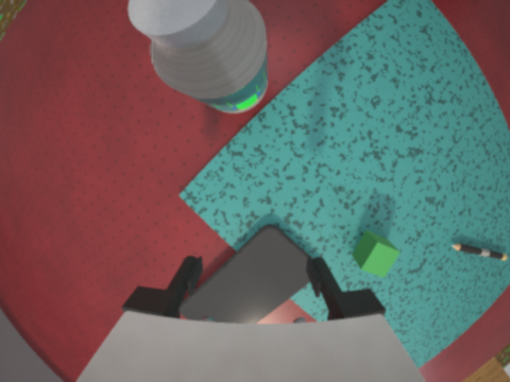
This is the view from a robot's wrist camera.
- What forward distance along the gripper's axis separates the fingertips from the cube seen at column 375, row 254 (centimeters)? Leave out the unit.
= 2.3
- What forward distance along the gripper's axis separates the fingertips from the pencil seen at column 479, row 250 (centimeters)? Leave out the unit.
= 3.3
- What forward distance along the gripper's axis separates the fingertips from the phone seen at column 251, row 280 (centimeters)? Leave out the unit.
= 4.8
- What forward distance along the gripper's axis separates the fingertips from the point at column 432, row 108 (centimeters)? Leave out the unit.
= 4.2
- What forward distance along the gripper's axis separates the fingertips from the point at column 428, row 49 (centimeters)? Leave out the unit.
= 4.0
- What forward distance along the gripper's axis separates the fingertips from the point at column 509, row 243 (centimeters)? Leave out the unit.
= 3.6
